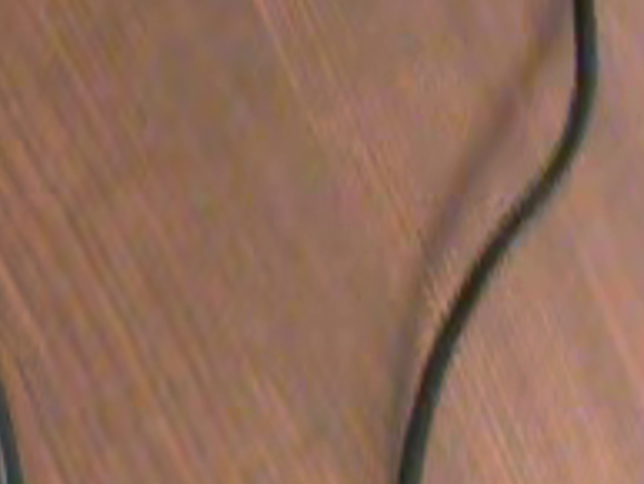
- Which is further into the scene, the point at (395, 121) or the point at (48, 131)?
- the point at (395, 121)
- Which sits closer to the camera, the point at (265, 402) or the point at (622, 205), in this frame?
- the point at (265, 402)
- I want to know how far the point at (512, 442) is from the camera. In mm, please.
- 303 mm
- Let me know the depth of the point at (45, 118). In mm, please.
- 231 mm
